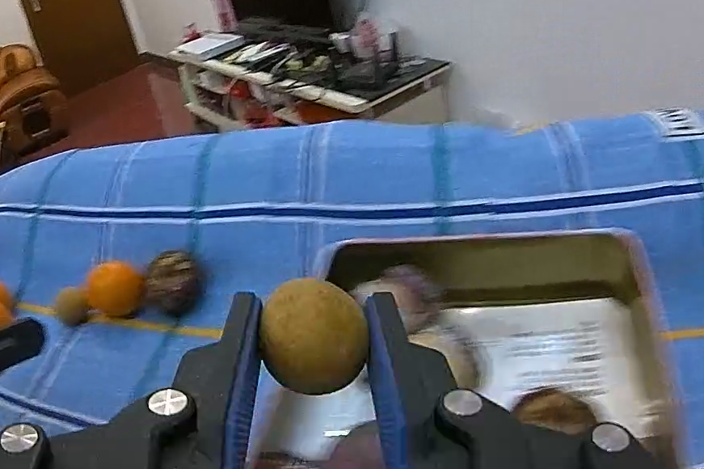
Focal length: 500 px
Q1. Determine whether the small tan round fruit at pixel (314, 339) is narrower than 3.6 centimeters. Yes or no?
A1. yes

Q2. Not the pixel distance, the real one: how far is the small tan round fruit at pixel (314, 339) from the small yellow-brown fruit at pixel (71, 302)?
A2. 25.8 centimeters

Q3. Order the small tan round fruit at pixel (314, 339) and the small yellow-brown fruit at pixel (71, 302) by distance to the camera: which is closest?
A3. the small tan round fruit

